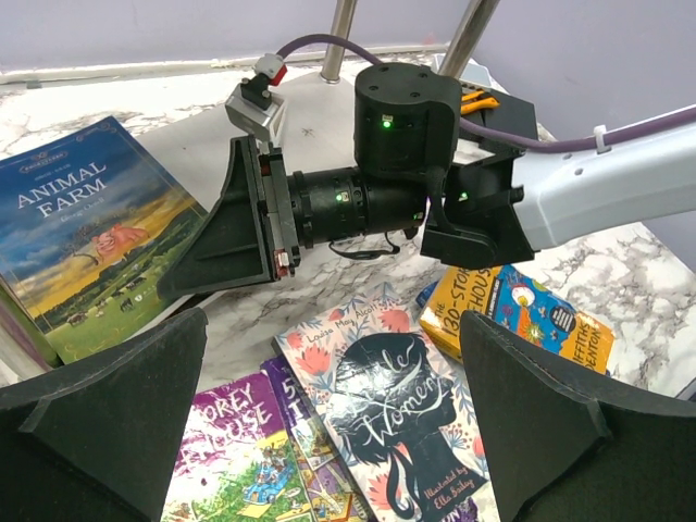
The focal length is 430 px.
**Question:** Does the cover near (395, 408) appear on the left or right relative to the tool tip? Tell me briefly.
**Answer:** Right for the cover near (395, 408).

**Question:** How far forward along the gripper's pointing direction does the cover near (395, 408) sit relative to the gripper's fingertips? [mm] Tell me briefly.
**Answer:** Something like 61 millimeters.

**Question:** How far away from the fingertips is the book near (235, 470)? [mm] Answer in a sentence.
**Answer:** That's about 243 millimeters.

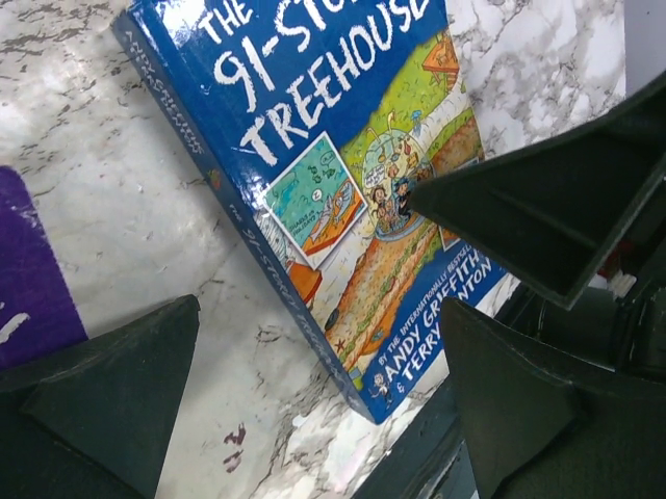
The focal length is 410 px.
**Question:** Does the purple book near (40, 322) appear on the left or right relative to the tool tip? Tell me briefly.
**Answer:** Left for the purple book near (40, 322).

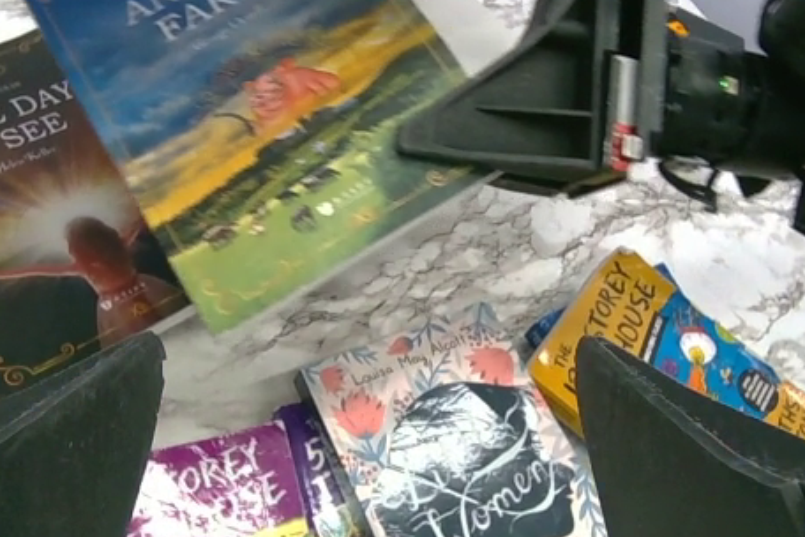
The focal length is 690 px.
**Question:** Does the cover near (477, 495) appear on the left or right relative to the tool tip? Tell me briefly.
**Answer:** Right for the cover near (477, 495).

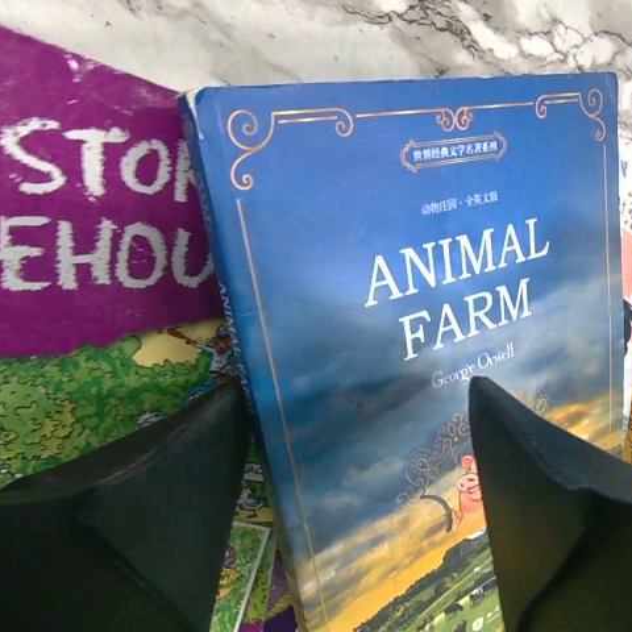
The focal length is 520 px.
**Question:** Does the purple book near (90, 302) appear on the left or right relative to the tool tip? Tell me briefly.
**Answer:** Left for the purple book near (90, 302).

